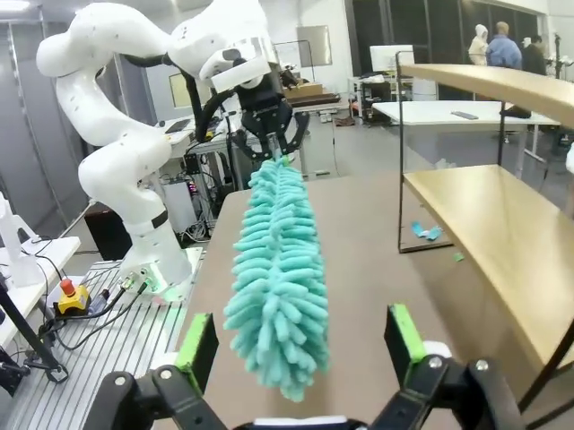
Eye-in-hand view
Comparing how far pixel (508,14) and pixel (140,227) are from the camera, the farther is pixel (508,14).
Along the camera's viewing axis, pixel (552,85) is 20.0 cm out.
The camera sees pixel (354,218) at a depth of 72.8 cm.
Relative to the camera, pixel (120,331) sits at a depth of 69.4 cm.
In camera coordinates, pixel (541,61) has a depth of 385.1 cm.
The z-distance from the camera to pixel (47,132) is 295.7 cm.
